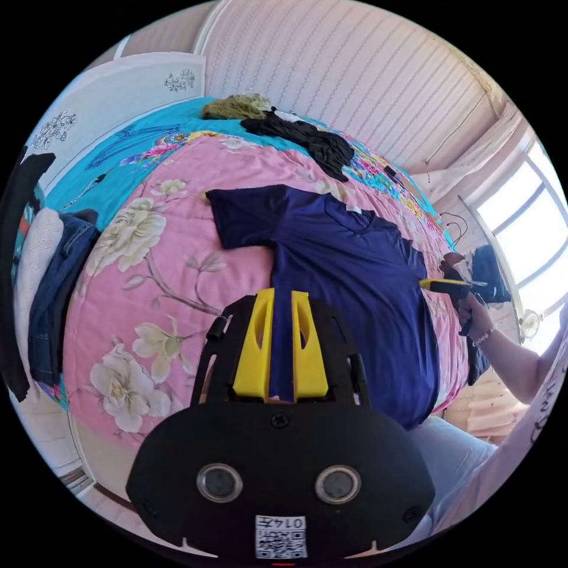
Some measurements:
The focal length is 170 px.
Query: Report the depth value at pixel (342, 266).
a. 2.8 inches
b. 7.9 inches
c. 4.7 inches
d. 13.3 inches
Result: d.
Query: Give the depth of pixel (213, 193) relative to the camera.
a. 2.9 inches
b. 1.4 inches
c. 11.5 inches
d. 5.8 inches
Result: c.
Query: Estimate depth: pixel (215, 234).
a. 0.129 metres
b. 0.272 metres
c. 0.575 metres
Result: b.
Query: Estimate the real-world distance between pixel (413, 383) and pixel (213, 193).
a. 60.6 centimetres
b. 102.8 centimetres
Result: a.
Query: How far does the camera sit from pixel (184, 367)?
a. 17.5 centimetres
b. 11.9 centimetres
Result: a.
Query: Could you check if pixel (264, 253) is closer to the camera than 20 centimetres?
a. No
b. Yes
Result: a.
